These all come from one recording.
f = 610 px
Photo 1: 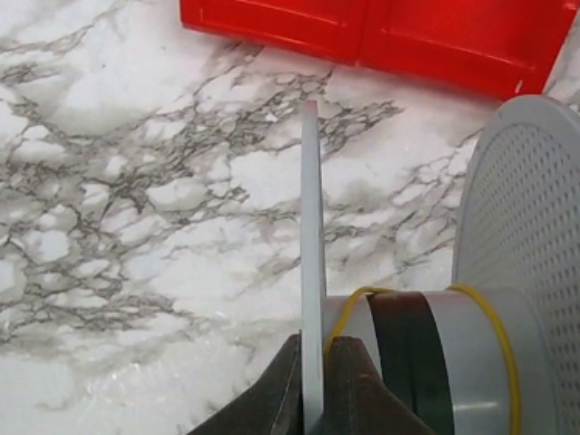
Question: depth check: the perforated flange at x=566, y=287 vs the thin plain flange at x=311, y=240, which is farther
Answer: The perforated flange sits farther back.

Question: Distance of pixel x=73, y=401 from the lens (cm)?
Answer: Roughly 40.4cm from the viewpoint.

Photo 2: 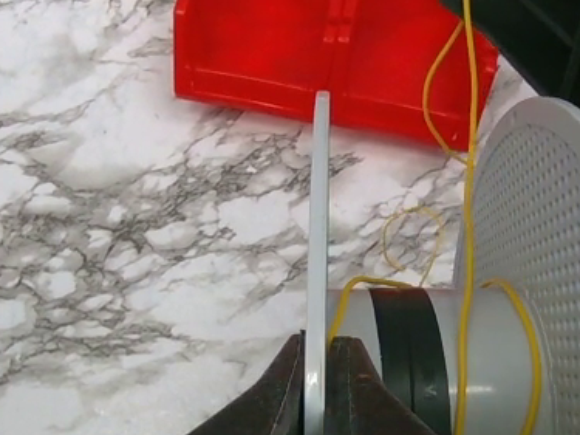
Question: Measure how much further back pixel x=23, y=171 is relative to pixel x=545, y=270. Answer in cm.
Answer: Pixel x=23, y=171 is 35.6cm farther back.

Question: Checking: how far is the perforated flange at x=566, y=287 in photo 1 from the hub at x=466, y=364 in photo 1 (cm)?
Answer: Around 3.4cm.

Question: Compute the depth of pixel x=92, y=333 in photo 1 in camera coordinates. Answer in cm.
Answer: Looks like 41.3cm.

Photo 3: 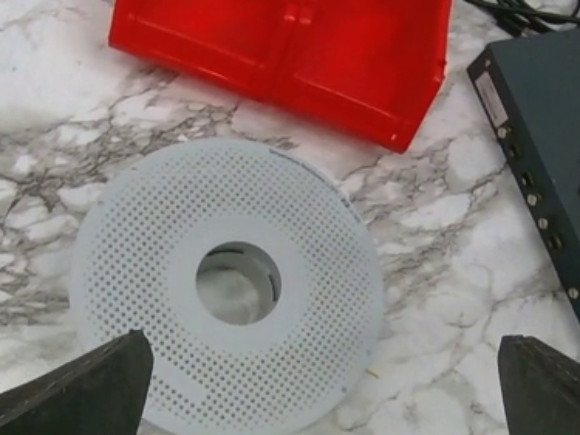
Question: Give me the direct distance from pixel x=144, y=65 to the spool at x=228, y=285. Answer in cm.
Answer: Just about 18.6cm.

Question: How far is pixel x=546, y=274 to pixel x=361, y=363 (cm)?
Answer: About 24.6cm, straight-line.

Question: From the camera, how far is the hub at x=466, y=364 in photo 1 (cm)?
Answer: About 15.9cm from the camera.

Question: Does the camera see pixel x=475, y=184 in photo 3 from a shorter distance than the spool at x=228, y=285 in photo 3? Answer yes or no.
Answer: no

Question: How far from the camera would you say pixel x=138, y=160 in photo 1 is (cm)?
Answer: Somewhere near 43.8cm.

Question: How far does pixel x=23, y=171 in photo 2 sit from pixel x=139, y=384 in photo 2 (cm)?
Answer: Close to 20.1cm.

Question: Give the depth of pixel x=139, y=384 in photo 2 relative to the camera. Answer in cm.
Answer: Looks like 45.0cm.

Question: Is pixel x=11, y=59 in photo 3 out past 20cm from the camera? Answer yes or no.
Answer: yes

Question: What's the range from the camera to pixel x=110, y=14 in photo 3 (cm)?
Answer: Approximately 50.6cm.

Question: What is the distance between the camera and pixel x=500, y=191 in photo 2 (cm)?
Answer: It's roughly 19.5cm from the lens.

